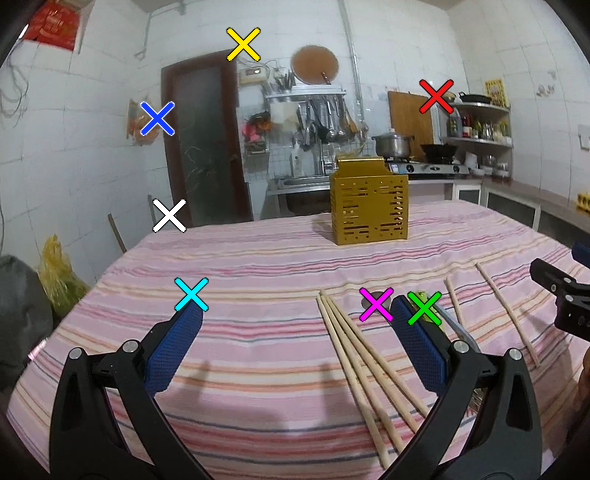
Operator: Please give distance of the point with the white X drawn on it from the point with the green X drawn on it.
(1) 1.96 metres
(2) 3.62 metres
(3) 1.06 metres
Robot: 1
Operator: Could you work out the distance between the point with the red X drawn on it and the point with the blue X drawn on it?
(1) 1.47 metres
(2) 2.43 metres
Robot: 2
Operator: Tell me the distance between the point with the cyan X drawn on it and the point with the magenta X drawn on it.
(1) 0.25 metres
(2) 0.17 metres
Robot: 1
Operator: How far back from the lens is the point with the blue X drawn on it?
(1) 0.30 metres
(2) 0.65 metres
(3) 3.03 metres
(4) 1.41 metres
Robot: 4
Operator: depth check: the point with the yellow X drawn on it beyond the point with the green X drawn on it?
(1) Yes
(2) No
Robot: 1
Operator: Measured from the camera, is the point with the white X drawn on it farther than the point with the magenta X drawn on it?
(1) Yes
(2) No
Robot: 1
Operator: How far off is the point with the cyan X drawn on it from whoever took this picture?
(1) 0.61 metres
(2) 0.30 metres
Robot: 2
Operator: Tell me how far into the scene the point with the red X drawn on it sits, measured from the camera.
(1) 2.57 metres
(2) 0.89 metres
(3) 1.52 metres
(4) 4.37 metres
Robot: 3
